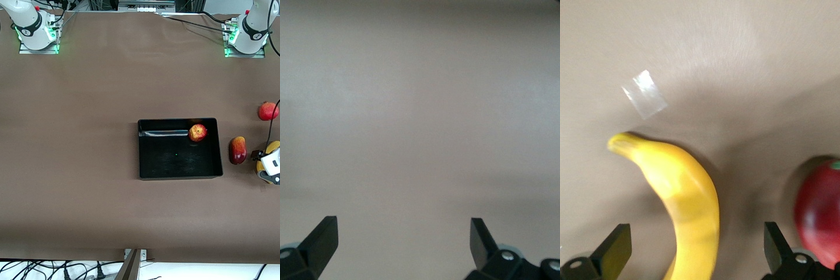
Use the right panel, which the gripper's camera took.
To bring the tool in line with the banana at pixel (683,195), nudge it left.
